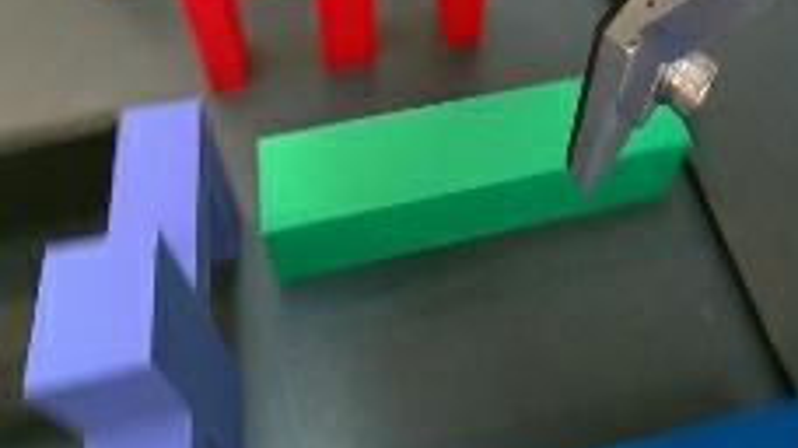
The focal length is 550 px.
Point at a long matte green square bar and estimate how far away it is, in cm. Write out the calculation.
Pixel: (344, 194)
Edge pixels: (261, 212), (678, 120)
Size in pixels = √((678 − 261)² + (212 − 120)²) = 427 px
Real size ≈ 19.6 cm
Distance from the camera = focal length × real size ÷ size in pixels = 550 × 19.6 ÷ 427 = 25.2 cm
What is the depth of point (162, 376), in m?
0.145
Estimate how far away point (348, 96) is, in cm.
30.4
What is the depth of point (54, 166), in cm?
23.4
